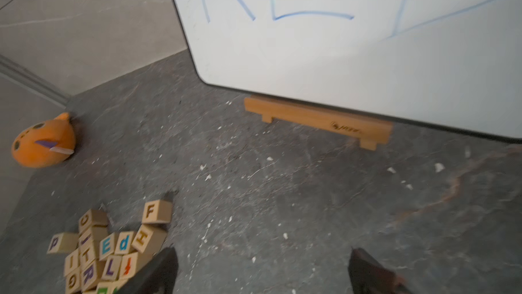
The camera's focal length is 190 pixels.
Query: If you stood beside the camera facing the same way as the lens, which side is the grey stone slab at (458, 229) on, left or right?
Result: right
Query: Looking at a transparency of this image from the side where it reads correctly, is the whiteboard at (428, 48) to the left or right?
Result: right
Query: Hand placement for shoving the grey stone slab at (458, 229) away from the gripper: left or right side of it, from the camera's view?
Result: left
